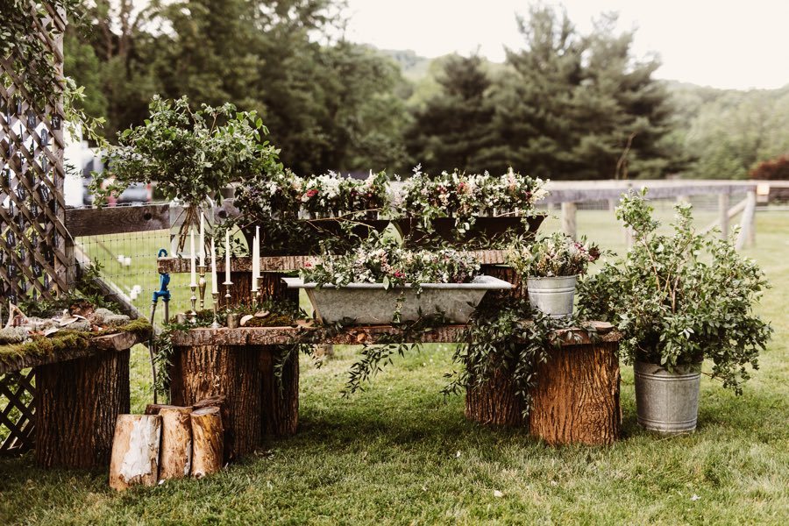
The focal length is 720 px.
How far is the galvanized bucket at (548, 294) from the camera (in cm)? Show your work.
Edges: (527, 290), (575, 290)
Physical size ≈ 26.4 cm
Size in pixels = 575 - 527 = 48 px
Distance from the camera = focal length · physical size / size in pixels = 720 · 26.4 / 48 = 396.0 cm
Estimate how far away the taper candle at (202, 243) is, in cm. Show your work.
Edges: (201, 210), (201, 269)
Physical size ≈ 32.6 cm
Size in pixels = 269 - 210 = 59 px
Distance from the camera = focal length · physical size / size in pixels = 720 · 32.6 / 59 = 397.8 cm
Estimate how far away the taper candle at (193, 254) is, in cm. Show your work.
Edges: (193, 228), (193, 288)
Physical size ≈ 32.0 cm
Size in pixels = 288 - 228 = 60 px
Distance from the camera = focal length · physical size / size in pixels = 720 · 32.0 / 60 = 384.0 cm
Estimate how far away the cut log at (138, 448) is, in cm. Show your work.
Edges: (130, 414), (125, 490)
Physical size ≈ 37.1 cm
Size in pixels = √((130 - 125)² + (490 - 414)²) = 76 px
Distance from the camera = focal length · physical size / size in pixels = 720 · 37.1 / 76 = 351.5 cm
